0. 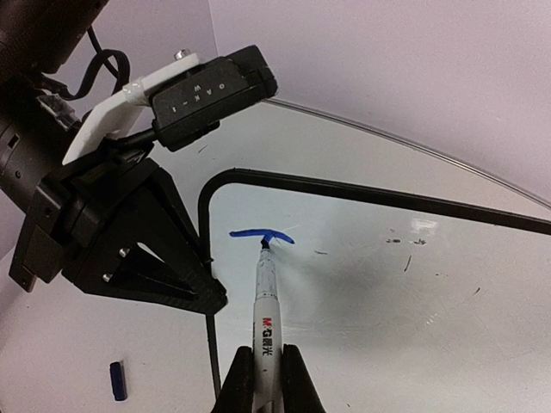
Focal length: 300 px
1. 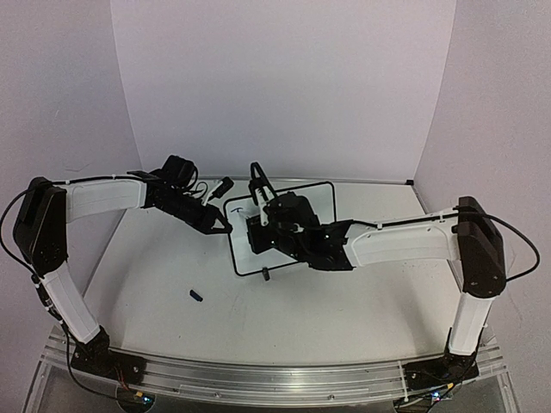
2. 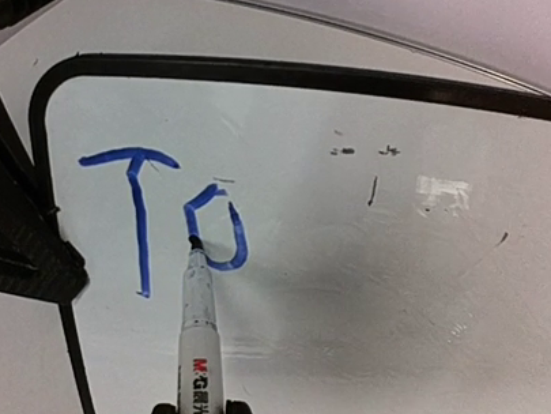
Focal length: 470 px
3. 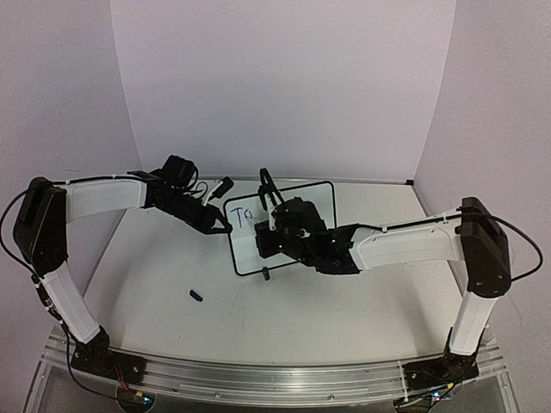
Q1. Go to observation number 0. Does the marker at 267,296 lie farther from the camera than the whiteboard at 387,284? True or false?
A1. false

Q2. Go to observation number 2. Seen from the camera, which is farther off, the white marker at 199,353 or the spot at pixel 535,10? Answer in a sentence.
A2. That would be the spot at pixel 535,10.

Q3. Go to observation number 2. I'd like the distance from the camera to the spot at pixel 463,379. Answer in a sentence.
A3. The spot at pixel 463,379 sits about 0.153 meters away.

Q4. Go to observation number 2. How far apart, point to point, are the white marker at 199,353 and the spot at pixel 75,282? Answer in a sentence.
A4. I'd say 0.069 meters.

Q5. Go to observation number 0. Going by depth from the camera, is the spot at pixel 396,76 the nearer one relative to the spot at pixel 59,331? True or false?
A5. false

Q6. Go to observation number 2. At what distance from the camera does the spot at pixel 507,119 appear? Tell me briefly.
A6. Approximately 0.111 meters.

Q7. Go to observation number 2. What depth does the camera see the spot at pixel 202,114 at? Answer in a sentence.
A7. I'd estimate 0.119 meters.

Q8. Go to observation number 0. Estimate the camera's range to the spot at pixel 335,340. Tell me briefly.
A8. 0.151 meters, roughly.

